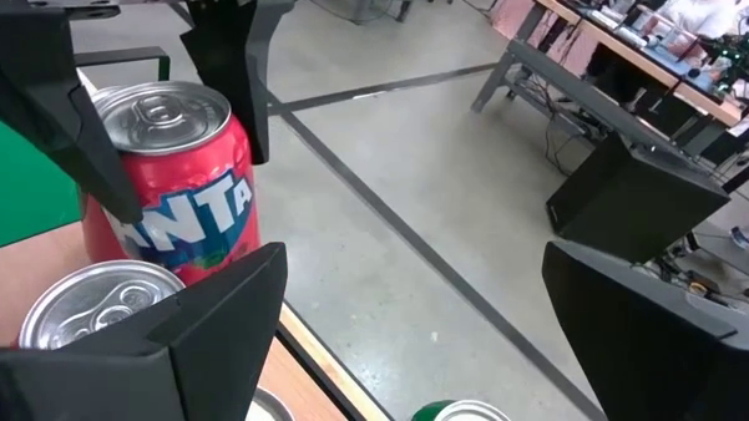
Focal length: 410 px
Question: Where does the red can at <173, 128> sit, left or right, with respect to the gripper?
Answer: left

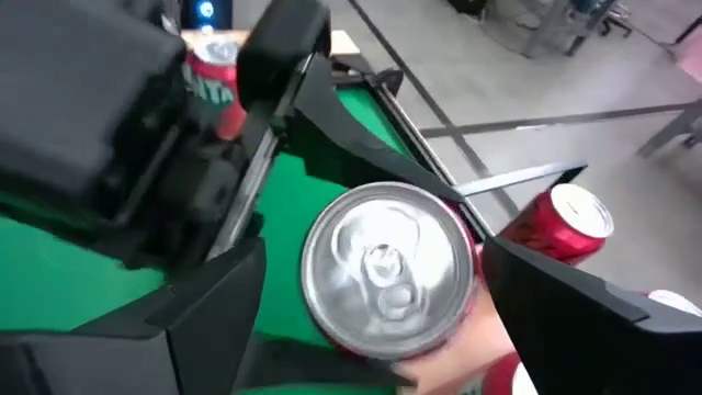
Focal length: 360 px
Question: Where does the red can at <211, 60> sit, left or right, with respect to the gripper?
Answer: left

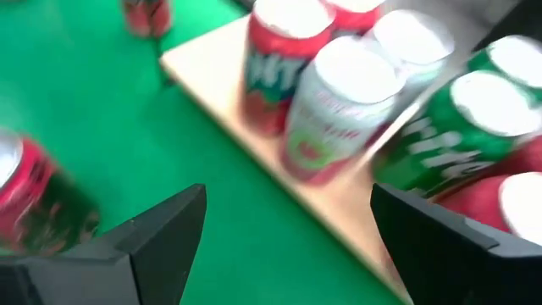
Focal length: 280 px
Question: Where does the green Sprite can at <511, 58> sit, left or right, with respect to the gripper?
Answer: right

